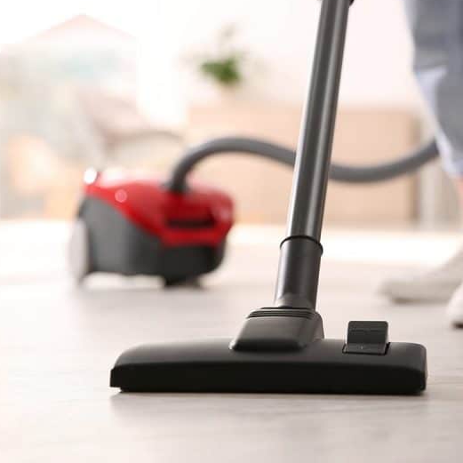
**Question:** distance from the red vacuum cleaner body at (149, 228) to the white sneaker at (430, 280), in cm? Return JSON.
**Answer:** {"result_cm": 50.8}

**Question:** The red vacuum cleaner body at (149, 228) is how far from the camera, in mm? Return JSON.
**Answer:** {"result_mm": 2400}

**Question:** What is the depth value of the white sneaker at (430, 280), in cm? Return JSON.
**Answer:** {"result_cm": 220.3}

